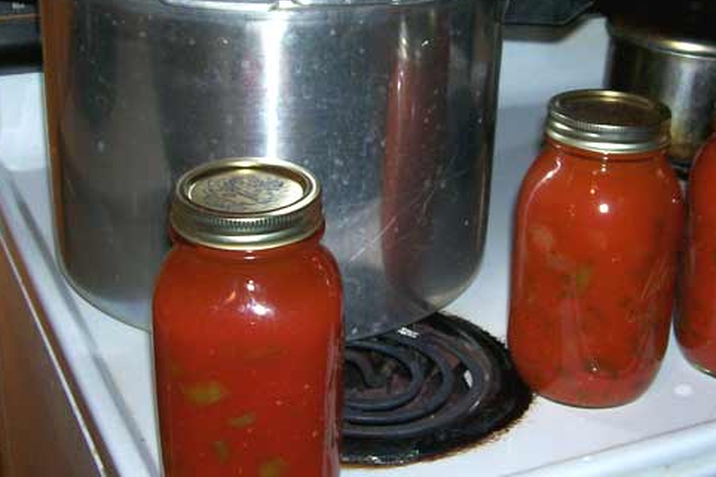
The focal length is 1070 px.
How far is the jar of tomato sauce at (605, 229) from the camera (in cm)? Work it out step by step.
Opposite edges: (613, 90), (575, 406)
Physical size ≈ 20.7 cm
Size in the image = √((613 − 575)² + (406 − 90)²) = 318 px
Depth = focal length × physical size ÷ size in the image = 1070 × 20.7 ÷ 318 = 69.7 cm
